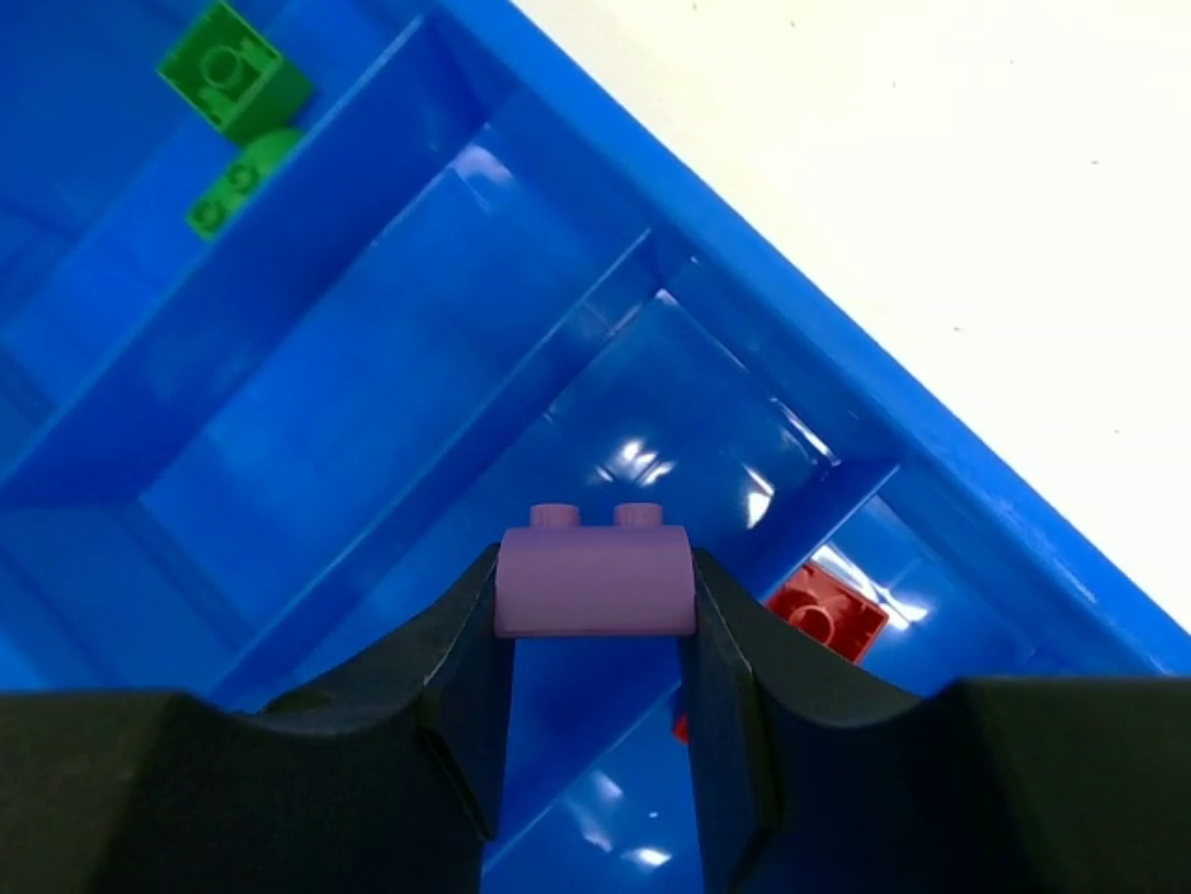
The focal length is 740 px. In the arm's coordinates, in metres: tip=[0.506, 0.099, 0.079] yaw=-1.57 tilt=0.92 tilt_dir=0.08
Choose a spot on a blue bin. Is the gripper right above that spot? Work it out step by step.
Blue bin: pixel (481, 308)
Spot straight below the gripper: (595, 562)
Gap right in the image ≈ -0.048 m
Gap up in the image ≈ 0.076 m
Image right, in the arm's axes = (cos(yaw), sin(yaw)) = (cos(-1.57), sin(-1.57)) = (0.001, -1.000)
Image up, in the arm's axes = (-sin(yaw), cos(yaw)) = (1.000, 0.001)
Move = gap right * image right + gap up * image up = -0.048 * (0.001, -1.000) + 0.076 * (1.000, 0.001) = (0.076, 0.048) m
Target = tip + move = (0.506, 0.099) + (0.076, 0.048) = (0.582, 0.147) m
Distance to move = sqrt(0.076^2 + 0.048^2) = 0.090 m
Lined up (within 0.02 m)? 0.090 >= 0.02, so no
